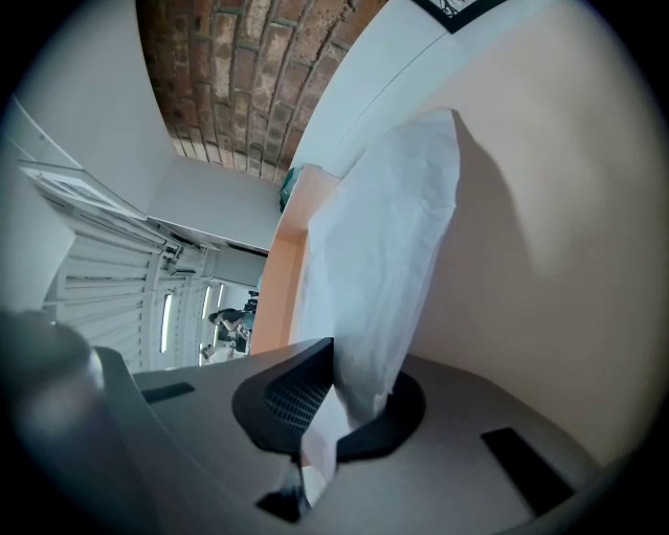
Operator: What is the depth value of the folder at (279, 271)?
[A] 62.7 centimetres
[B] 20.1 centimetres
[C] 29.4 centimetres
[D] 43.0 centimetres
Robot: C
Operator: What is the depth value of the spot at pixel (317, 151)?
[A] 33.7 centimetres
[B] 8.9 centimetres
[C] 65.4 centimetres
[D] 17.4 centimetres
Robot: A
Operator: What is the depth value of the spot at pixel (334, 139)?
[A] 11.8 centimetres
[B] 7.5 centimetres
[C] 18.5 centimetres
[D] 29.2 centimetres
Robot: D
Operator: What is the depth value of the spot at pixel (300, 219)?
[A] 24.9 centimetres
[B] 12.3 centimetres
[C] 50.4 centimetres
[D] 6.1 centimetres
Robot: A
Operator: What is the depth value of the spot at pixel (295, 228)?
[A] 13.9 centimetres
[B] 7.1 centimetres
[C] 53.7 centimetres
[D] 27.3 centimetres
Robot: D
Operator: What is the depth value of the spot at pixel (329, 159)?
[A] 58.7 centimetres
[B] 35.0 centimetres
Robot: B
